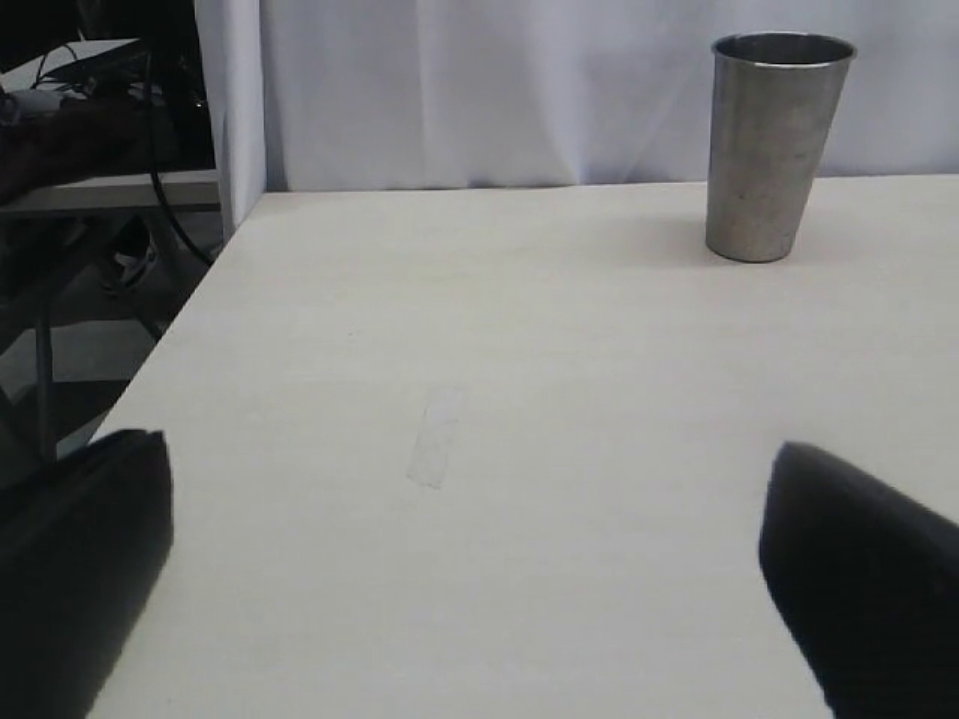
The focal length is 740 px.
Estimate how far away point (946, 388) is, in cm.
41.8
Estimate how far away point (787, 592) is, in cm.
9.8
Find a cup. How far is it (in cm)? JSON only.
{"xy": [776, 89], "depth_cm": 46.7}
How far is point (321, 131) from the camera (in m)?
0.673
